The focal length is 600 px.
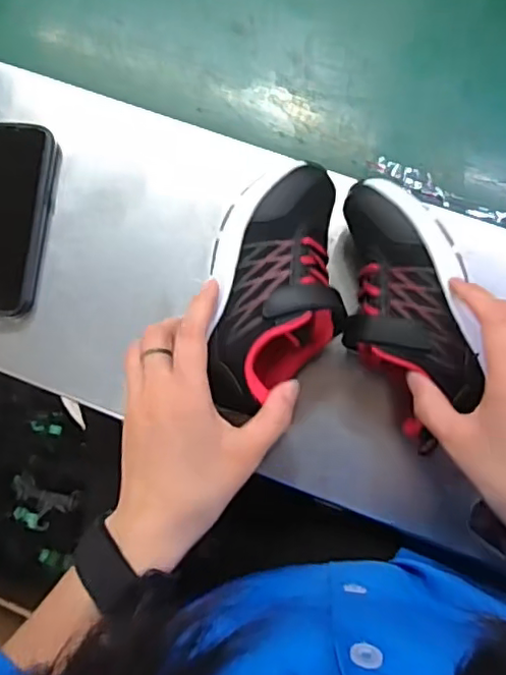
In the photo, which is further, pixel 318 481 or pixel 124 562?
pixel 318 481

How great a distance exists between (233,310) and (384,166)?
211 mm

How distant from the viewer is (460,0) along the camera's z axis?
20.52 inches

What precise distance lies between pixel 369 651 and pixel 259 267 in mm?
225

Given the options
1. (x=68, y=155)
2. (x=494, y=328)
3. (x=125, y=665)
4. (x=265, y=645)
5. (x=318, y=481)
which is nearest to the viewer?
(x=125, y=665)

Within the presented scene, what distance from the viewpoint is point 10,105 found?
0.531 meters

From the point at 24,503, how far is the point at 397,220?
0.831m

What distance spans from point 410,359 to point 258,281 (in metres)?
0.111

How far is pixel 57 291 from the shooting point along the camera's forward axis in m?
0.491

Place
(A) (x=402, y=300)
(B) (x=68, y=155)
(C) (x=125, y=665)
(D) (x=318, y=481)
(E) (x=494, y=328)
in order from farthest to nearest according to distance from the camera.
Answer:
(B) (x=68, y=155)
(D) (x=318, y=481)
(A) (x=402, y=300)
(E) (x=494, y=328)
(C) (x=125, y=665)

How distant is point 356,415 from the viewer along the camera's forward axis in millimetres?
458

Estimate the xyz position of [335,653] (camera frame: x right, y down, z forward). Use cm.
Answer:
(3.3, 12.0, 25.3)

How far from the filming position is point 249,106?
52.3cm

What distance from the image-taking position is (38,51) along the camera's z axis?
54.8 centimetres

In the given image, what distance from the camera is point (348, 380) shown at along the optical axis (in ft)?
1.512

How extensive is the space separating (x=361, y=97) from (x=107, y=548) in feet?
1.341

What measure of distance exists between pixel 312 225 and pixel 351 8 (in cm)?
26.0

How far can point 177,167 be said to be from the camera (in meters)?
0.505

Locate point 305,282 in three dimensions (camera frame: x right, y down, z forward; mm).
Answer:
(36, -39, 401)

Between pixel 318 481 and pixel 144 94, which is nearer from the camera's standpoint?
pixel 318 481

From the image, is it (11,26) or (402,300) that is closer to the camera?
(402,300)

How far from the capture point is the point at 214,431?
0.368 metres

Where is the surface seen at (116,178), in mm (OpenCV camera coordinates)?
(-114, -136, 502)
